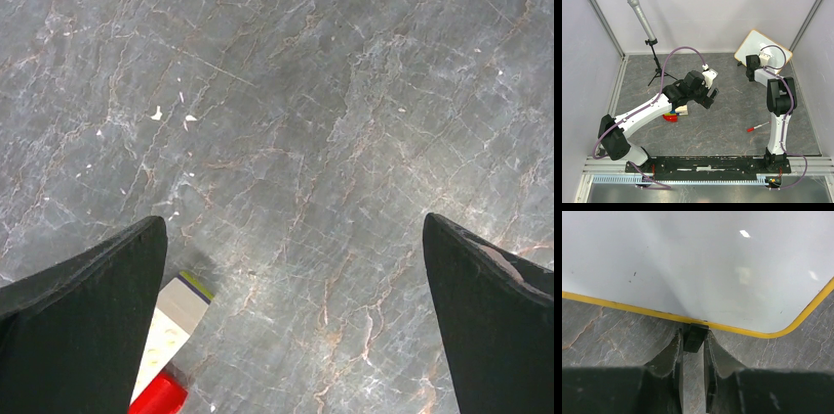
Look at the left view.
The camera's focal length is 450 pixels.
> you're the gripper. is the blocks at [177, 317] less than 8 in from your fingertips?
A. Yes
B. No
A.
